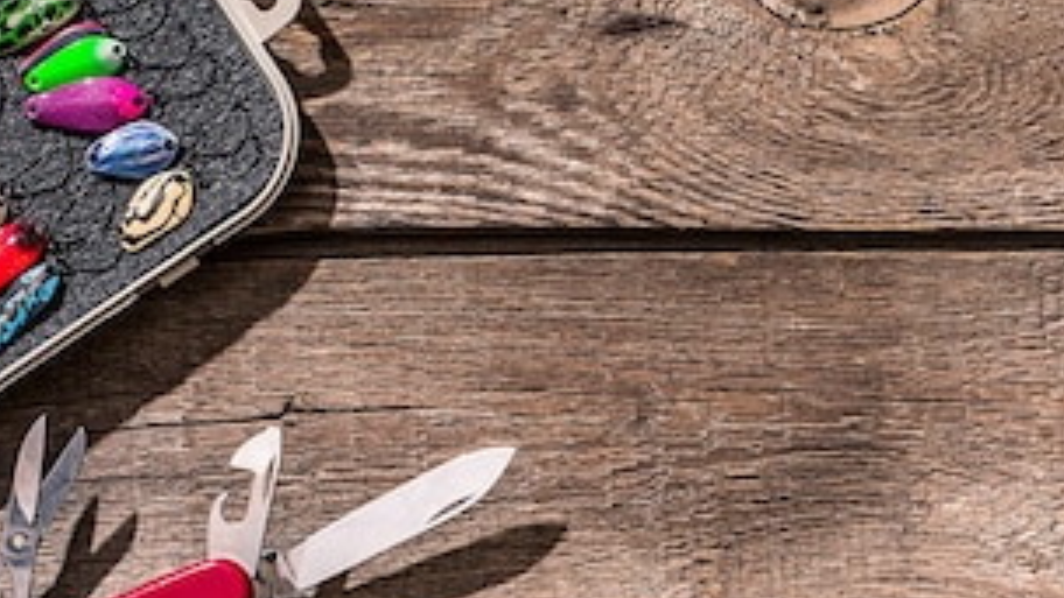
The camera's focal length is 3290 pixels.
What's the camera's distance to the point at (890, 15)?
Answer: I'd estimate 31.3in.
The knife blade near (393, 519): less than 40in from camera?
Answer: Yes
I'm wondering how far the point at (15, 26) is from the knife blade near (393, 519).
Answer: Looks like 6.0in.
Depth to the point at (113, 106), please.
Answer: The depth is 30.8in.
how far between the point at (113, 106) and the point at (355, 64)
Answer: Somewhere around 2.3in.
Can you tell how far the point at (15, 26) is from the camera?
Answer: 31.0in.
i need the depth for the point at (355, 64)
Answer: Depth: 31.3in.
